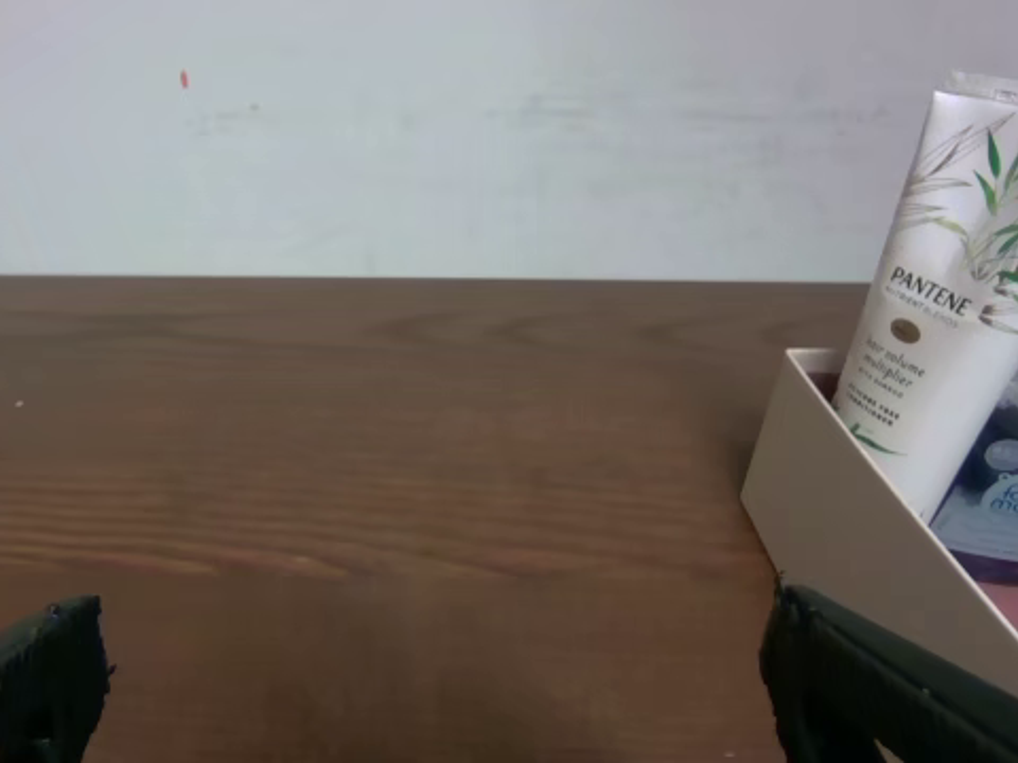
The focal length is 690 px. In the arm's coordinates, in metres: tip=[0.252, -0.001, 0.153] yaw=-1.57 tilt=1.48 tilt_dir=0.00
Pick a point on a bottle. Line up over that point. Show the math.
Bottle: pixel (1016, 511)
Spot straight below the gripper: below the picture
Gap right in the picture: about 0.257 m
Gap up in the picture: about 0.158 m
Picture right, in the arm's axes = (cos(yaw), sin(yaw)) = (cos(-1.57), sin(-1.57)) = (0.001, -1.000)
Picture up, in the arm's axes = (-sin(yaw), cos(yaw)) = (1.000, 0.001)
Move = gap right * picture right + gap up * picture up = 0.257 * (0.001, -1.000) + 0.158 * (1.000, 0.001) = (0.158, -0.257) m
Target = tip + move = (0.252, -0.001) + (0.158, -0.257) = (0.410, -0.258) m
Distance to move = sqrt(0.158^2 + (-0.257)^2) = 0.302 m
Lined up to begin with (within 0.02 m)? 0.302 >= 0.02, so no
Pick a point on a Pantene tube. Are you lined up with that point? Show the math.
Pantene tube: pixel (989, 251)
Spot straight below the gripper: below the picture
Gap right in the picture: about 0.189 m
Gap up in the picture: about 0.154 m
Picture right, in the arm's axes = (cos(yaw), sin(yaw)) = (cos(-1.57), sin(-1.57)) = (0.001, -1.000)
Picture up, in the arm's axes = (-sin(yaw), cos(yaw)) = (1.000, 0.001)
Move = gap right * picture right + gap up * picture up = 0.189 * (0.001, -1.000) + 0.154 * (1.000, 0.001) = (0.154, -0.189) m
Target = tip + move = (0.252, -0.001) + (0.154, -0.189) = (0.406, -0.190) m
Distance to move = sqrt(0.154^2 + (-0.189)^2) = 0.244 m
Lined up (within 0.02 m)? 0.244 >= 0.02, so no
